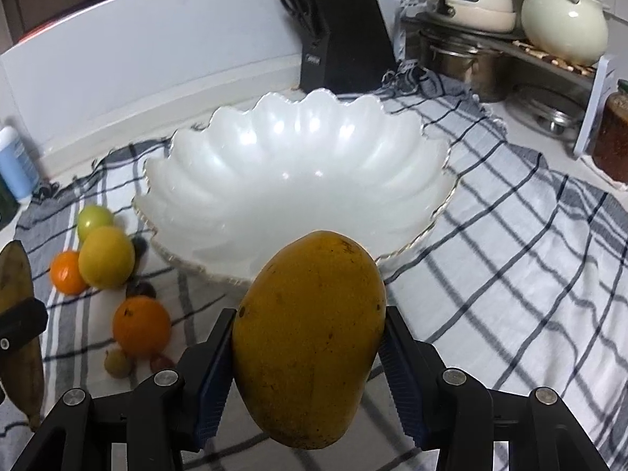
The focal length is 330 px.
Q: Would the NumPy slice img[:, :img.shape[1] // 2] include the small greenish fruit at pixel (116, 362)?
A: yes
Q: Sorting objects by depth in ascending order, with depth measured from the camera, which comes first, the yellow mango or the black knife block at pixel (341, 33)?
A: the yellow mango
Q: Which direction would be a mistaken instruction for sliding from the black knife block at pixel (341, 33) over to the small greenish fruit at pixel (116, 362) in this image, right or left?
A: right
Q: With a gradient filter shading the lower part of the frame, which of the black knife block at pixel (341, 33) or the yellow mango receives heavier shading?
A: the yellow mango
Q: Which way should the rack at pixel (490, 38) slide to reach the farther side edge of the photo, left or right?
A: left
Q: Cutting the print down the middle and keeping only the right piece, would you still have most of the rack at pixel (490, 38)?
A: yes
